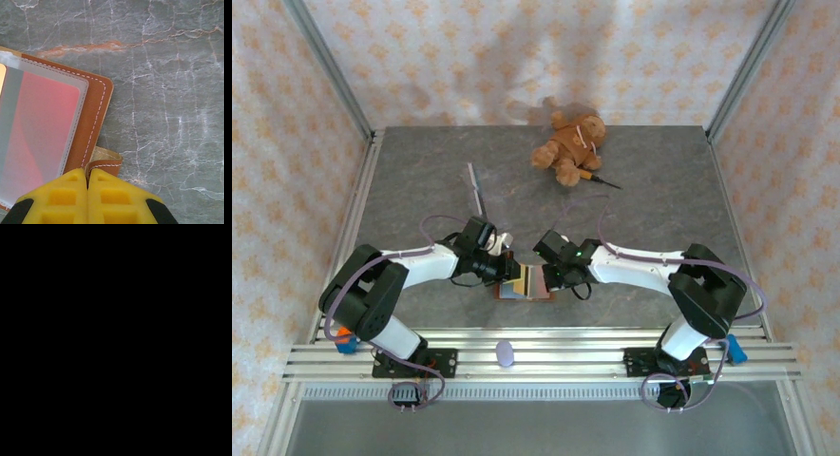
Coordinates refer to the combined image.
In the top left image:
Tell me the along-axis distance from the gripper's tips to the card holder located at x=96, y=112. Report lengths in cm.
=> About 2.3 centimeters
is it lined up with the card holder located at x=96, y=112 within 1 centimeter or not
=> No
